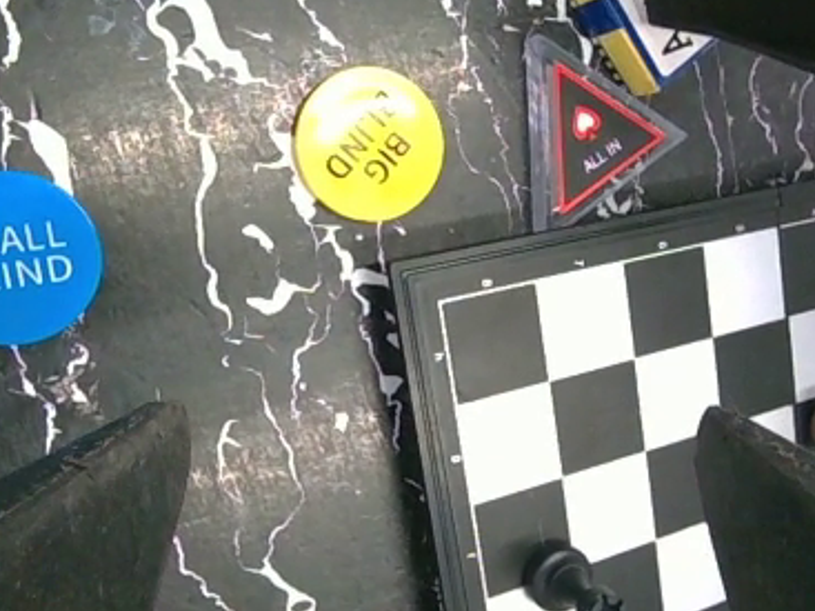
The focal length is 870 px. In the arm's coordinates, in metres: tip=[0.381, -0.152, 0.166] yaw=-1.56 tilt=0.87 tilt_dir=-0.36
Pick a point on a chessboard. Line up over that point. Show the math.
Chessboard: at (569, 356)
Where the gripper would land: (263, 341)
Error right in the picture ≈ 0.102 m
Error up in the picture ≈ -0.006 m
Picture right, in the arm's axes = (cos(yaw), sin(yaw)) = (cos(-1.56), sin(-1.56)) = (0.011, -1.000)
Picture up, in the arm's axes = (-sin(yaw), cos(yaw)) = (1.000, 0.011)
Move = error right * picture right + error up * picture up = 0.102 * (0.011, -1.000) + (-0.006) * (1.000, 0.011) = (-0.005, -0.102) m
Goal = tip + move = (0.381, -0.152) + (-0.005, -0.102) = (0.376, -0.254) m
Distance to move = sqrt((-0.005)^2 + (-0.102)^2) = 0.102 m
Lined up before the move (within 0.02 m)? 0.102 >= 0.02, so no
